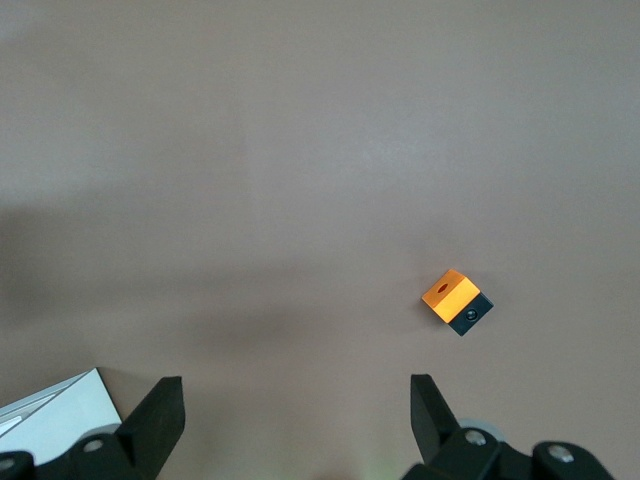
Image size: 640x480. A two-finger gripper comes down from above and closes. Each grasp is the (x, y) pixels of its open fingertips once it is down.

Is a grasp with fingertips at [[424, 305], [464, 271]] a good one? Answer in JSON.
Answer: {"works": true}

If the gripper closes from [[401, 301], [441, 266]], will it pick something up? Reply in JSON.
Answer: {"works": false, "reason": "misses"}

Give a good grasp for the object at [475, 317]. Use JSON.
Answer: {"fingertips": [[439, 323], [484, 290]]}

